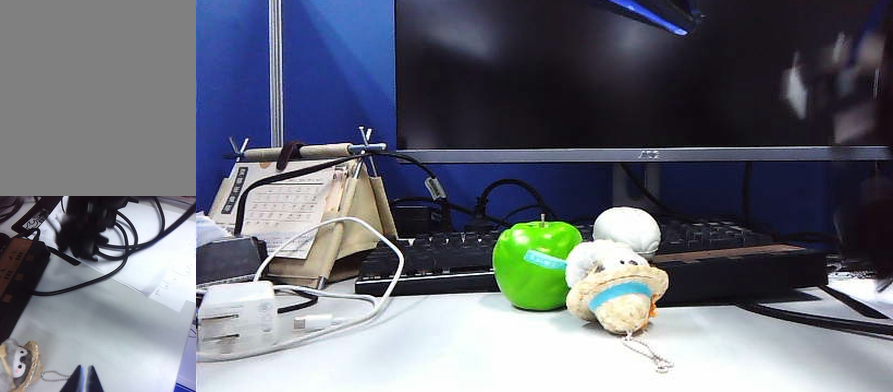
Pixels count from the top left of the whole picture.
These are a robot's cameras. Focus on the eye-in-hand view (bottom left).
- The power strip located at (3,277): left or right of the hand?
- The power strip located at (3,277)? left.
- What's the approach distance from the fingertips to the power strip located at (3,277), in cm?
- 22.9 cm forward.
